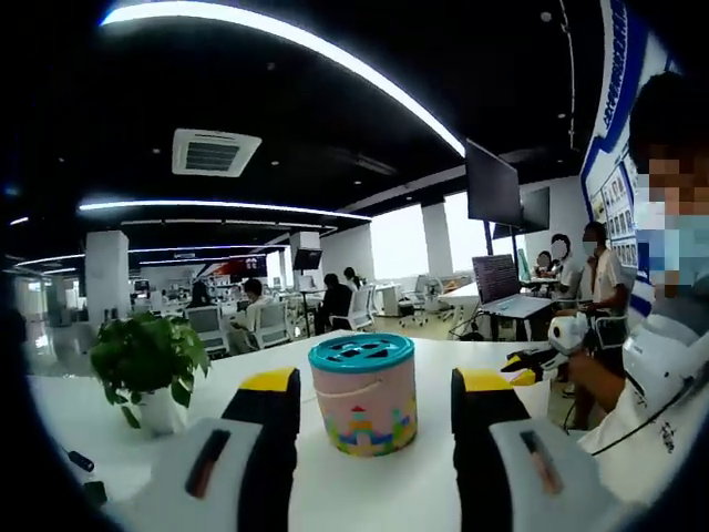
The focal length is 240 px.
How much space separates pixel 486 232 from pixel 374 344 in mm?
961

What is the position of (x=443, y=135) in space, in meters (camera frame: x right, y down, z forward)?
(0.849, -1.542, 2.292)

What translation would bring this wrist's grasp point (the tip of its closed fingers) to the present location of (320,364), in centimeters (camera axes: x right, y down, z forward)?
(-7.8, 10.3, 22.3)

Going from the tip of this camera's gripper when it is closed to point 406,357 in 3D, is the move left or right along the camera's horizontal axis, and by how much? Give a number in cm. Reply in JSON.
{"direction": "right", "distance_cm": 6.0}

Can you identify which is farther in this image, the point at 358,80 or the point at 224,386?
the point at 358,80

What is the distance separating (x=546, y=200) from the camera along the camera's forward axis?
1273 mm

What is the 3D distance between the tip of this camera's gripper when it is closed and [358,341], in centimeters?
37.4

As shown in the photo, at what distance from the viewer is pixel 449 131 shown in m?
2.213

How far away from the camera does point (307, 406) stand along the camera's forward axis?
52.7 centimetres

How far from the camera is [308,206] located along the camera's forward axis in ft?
15.767

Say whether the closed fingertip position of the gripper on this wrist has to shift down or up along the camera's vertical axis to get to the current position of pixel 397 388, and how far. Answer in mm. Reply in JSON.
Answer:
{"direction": "down", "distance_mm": 143}

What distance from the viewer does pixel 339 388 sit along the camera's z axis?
330mm

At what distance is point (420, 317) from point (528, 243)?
8.902 ft

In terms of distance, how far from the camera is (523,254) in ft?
4.577

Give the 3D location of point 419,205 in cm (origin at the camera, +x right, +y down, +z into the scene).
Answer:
(118.6, -153.1, 543.6)

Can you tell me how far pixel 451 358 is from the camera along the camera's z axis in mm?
751

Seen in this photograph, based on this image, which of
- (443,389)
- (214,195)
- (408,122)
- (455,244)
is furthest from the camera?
(455,244)

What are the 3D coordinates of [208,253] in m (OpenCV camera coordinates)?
(-4.242, -0.402, 5.022)

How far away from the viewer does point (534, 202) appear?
1.395 meters

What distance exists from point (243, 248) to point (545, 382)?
21.612 ft

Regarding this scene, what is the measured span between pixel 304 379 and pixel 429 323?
3823mm

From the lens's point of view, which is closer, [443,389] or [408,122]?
[443,389]

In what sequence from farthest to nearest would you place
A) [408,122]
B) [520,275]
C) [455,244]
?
[455,244], [408,122], [520,275]

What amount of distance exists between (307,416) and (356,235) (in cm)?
562.0

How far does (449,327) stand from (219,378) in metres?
3.635

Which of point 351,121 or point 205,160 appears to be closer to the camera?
point 205,160

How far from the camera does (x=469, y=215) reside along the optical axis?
84.0 cm
